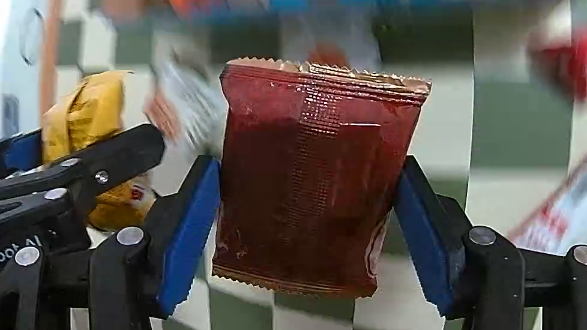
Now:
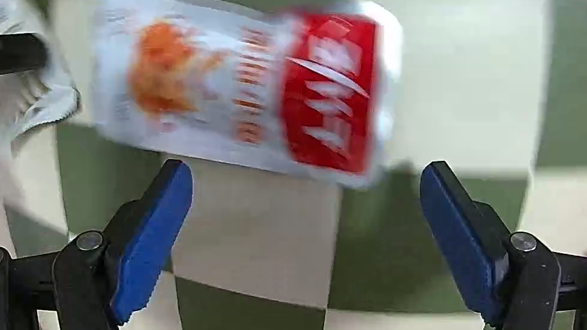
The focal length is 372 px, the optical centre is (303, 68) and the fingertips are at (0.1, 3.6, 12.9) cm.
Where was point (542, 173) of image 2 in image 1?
[476, 176]
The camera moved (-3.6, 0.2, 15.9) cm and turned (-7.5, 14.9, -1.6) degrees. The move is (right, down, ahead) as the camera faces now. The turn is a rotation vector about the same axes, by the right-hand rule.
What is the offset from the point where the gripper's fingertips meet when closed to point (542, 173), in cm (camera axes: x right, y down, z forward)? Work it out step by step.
In image 1: (476, 176)
Lens distortion: too large to triangulate
Depth by eye ≈ 12.3 cm
Right of the camera ≈ 9.7 cm
Down from the camera ≈ 4.2 cm
From the fingertips = (right, down, depth) − fingertips = (9.7, 4.2, 12.3) − (0.1, 3.6, 12.9) = (9.6, 0.6, -0.6) cm
Would closing now pinch that exact spot? no
